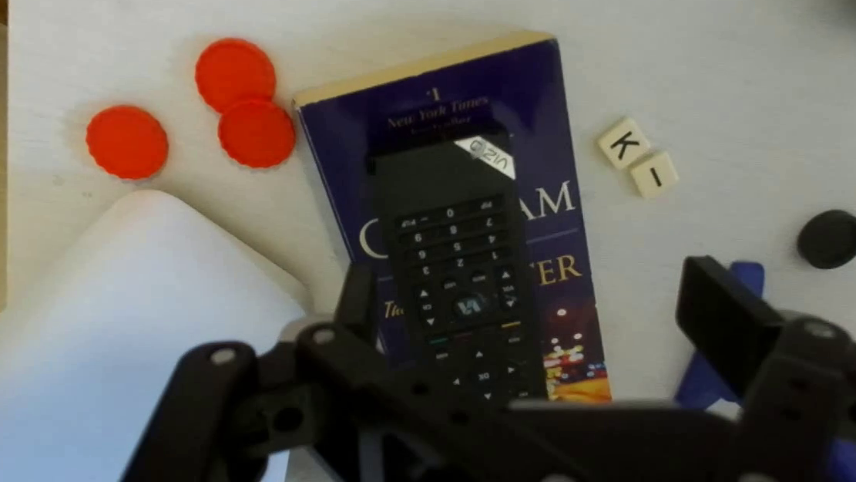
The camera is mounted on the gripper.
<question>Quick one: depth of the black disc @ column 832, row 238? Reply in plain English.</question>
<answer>From where the picture was taken, the black disc @ column 832, row 238 is about 29.2 cm away.</answer>
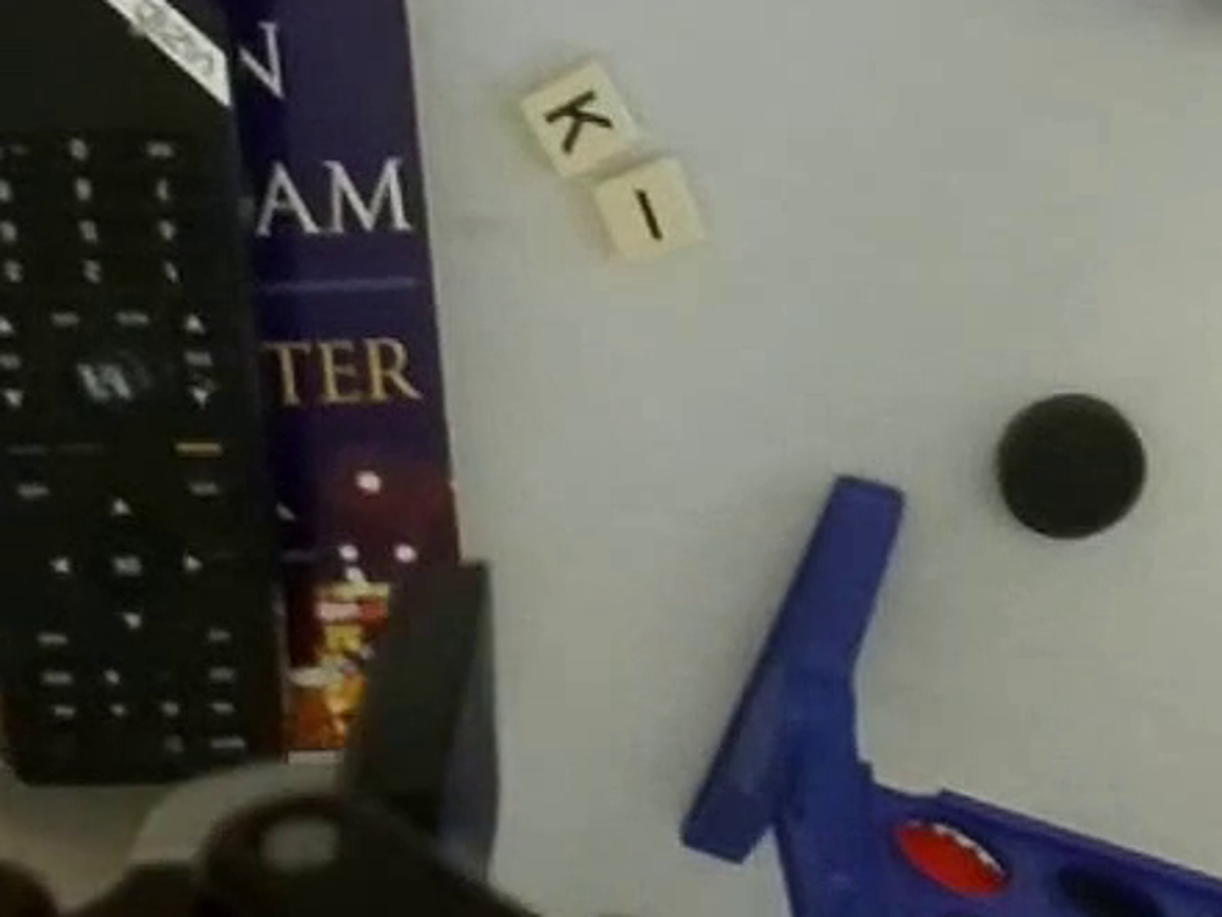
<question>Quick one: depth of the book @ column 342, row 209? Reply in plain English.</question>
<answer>From where the picture was taken, the book @ column 342, row 209 is about 38.8 cm away.</answer>
